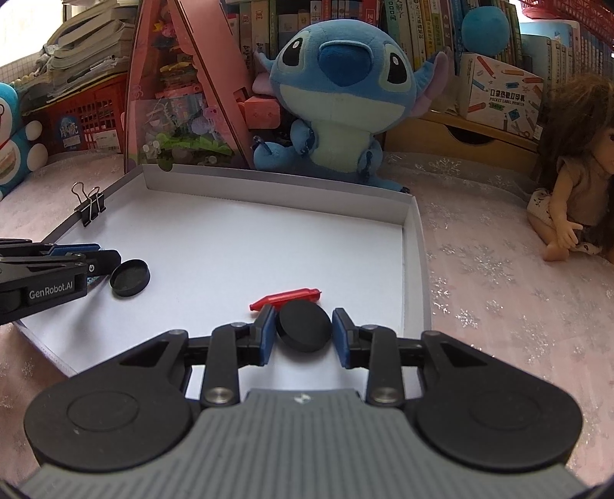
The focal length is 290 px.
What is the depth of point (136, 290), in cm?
18.2
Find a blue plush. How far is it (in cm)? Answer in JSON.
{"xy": [342, 75], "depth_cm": 21.7}
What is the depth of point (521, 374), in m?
0.052
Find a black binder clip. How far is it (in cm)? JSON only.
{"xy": [90, 207], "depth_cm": 22.5}
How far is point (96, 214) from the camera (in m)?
0.237
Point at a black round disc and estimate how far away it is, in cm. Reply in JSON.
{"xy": [303, 326], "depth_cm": 14.8}
